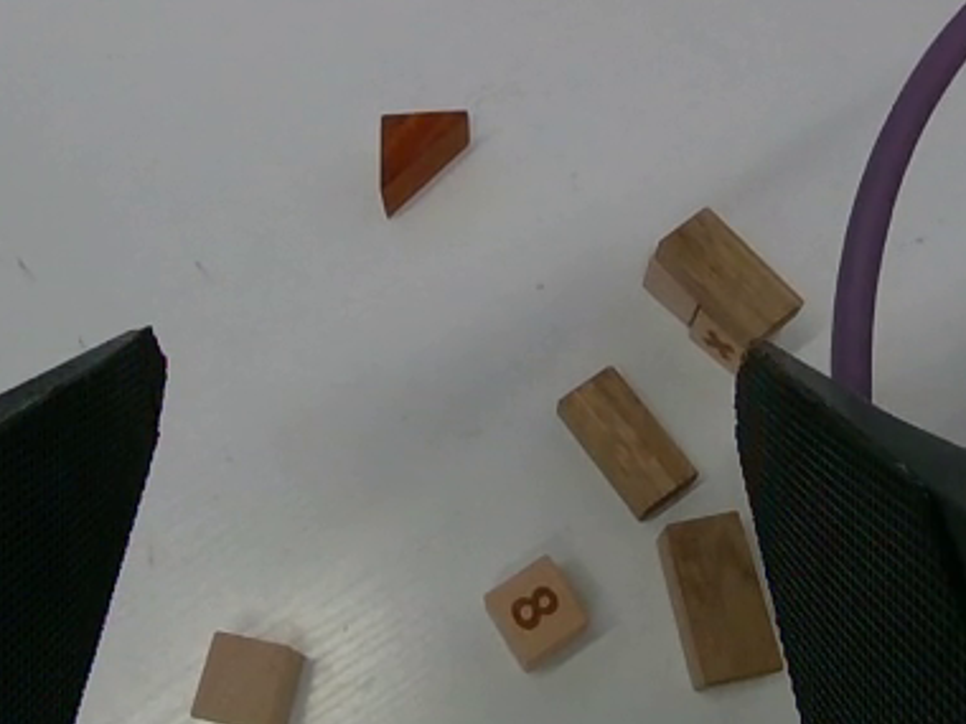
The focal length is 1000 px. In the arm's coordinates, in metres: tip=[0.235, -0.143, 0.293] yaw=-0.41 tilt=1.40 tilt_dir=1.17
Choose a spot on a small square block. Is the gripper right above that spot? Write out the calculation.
Small square block: pixel (540, 613)
Going straight down, the gripper lands at: (488, 634)
Error right in the image: about 0.019 m
Error up in the image: about 0.003 m
Image right, in the arm's axes = (cos(yaw), sin(yaw)) = (cos(-0.41), sin(-0.41)) = (0.917, -0.399)
Image up, in the arm's axes = (-sin(yaw), cos(yaw)) = (0.399, 0.917)
Move = error right * image right + error up * image up = 0.019 * (0.917, -0.399) + 0.003 * (0.399, 0.917) = (0.019, -0.005) m
Target = tip + move = (0.235, -0.143) + (0.019, -0.005) = (0.254, -0.148) m
Distance to move = sqrt(0.019^2 + (-0.005)^2) = 0.01965 m
Lined up (within 0.02 m)? 0.01965 < 0.02, so yes
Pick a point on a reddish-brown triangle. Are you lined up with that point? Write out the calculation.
Reddish-brown triangle: pixel (420, 143)
Going straight down, the gripper lands at: (488, 634)
Error right in the image: about -0.036 m
Error up in the image: about 0.216 m
Image right, in the arm's axes = (cos(yaw), sin(yaw)) = (cos(-0.41), sin(-0.41)) = (0.917, -0.399)
Image up, in the arm's axes = (-sin(yaw), cos(yaw)) = (0.399, 0.917)
Move = error right * image right + error up * image up = -0.036 * (0.917, -0.399) + 0.216 * (0.399, 0.917) = (0.053, 0.212) m
Target = tip + move = (0.235, -0.143) + (0.053, 0.212) = (0.288, 0.069) m
Distance to move = sqrt(0.053^2 + 0.212^2) = 0.219 m
Lined up (within 0.02 m)? 0.219 >= 0.02, so no
